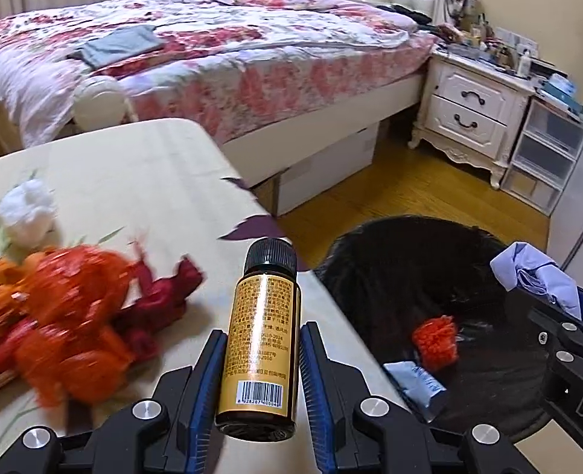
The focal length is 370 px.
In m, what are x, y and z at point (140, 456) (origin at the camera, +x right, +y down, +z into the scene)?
(-0.029, 0.044, 0.060)

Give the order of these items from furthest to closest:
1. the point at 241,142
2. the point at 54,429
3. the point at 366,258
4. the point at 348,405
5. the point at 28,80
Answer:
the point at 241,142, the point at 28,80, the point at 366,258, the point at 54,429, the point at 348,405

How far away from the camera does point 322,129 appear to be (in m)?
1.156

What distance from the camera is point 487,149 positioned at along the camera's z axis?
161.7cm

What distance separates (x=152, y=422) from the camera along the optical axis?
68mm

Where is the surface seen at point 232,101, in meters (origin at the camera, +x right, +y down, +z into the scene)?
(-0.127, -0.303, 0.779)

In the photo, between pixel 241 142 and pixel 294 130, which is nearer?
pixel 241 142

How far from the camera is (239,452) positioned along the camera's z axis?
0.471 feet

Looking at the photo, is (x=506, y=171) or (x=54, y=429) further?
(x=506, y=171)

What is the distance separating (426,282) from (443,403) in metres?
0.158

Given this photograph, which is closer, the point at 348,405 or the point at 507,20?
the point at 348,405

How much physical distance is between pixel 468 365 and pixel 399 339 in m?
0.089

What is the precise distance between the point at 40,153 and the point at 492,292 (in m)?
0.542

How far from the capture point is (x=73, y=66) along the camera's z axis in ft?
1.875

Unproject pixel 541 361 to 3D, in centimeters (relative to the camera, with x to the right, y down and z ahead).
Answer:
(25.7, 12.2, 29.9)

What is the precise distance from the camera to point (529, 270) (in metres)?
0.161

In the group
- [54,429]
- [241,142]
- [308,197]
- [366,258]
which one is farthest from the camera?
[308,197]

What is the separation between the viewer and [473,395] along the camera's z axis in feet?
1.084

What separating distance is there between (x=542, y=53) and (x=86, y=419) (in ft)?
7.616

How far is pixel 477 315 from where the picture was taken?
16.52 inches

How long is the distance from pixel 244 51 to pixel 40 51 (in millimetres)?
573

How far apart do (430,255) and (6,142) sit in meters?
1.852

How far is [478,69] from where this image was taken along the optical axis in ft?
4.714
